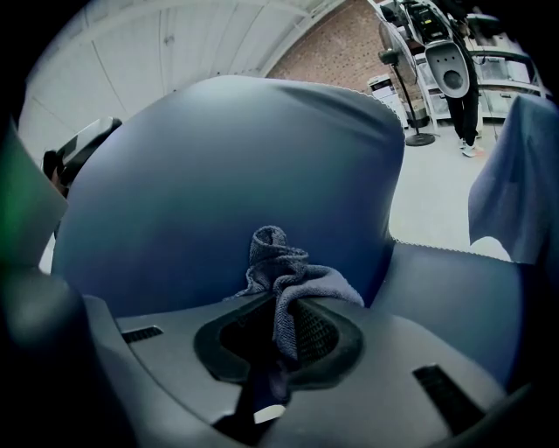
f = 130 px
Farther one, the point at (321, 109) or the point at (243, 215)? The point at (321, 109)
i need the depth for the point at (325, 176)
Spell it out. One hundred forty-four millimetres
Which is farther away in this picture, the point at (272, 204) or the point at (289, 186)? The point at (289, 186)
